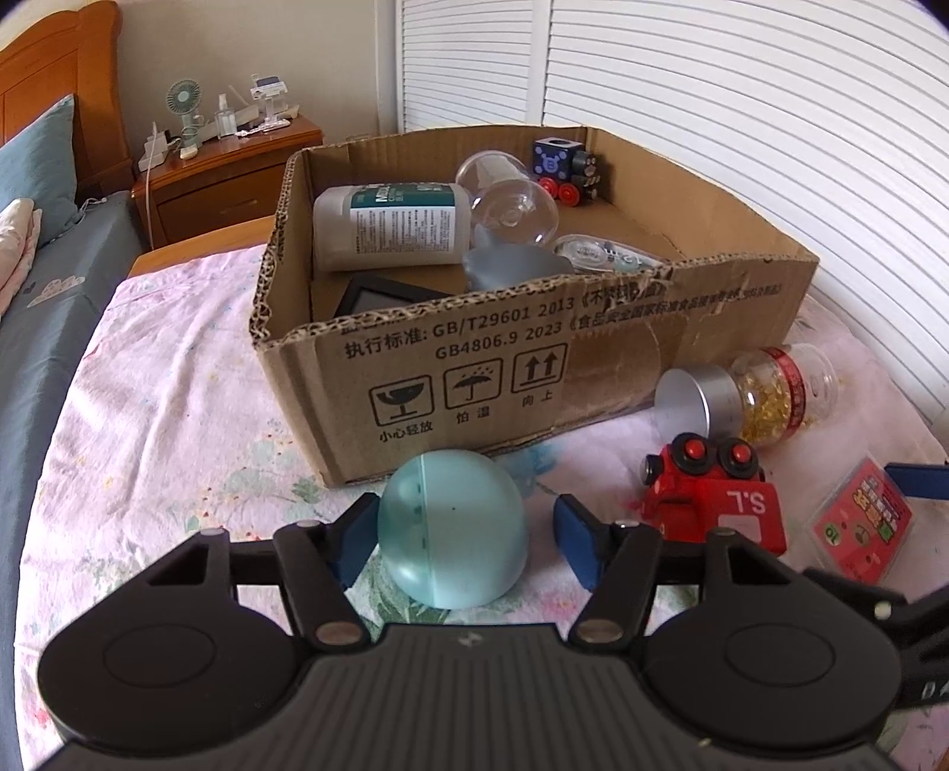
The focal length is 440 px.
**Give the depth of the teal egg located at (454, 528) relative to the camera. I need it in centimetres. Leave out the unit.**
12.7

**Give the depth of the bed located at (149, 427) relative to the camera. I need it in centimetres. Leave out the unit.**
18.7

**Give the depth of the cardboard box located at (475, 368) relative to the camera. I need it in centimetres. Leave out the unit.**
14.3

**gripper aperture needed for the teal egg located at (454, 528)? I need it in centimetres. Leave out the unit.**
4.6

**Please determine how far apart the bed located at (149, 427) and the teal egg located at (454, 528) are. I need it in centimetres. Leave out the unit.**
17.6

